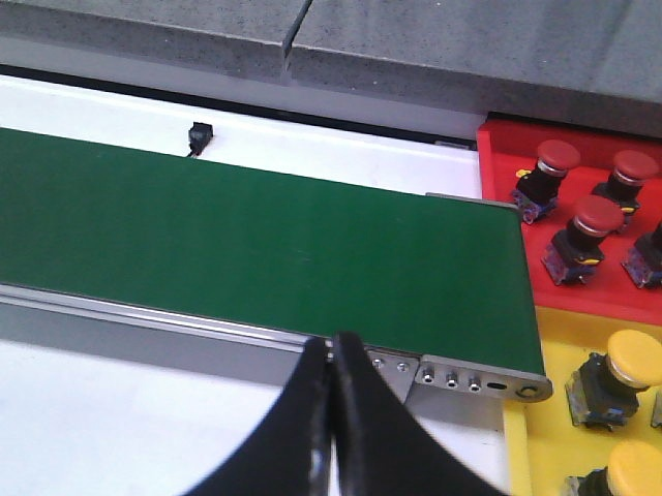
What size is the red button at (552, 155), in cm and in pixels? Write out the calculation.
Real size ≈ 3.6 cm
Endpoints: (538, 155), (579, 155)
Size in pixels = 579 - 538 = 41 px
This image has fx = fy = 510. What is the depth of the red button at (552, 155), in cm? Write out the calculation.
Depth = focal length · real size / size in pixels = 510 · 3.6 / 41 = 44.8 cm
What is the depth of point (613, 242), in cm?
48.9
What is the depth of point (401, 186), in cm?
52.9
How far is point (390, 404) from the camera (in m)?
0.082
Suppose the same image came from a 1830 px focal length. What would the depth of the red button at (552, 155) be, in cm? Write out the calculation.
Depth = focal length · real size / size in pixels = 1830 · 3.6 / 41 = 160.7 cm
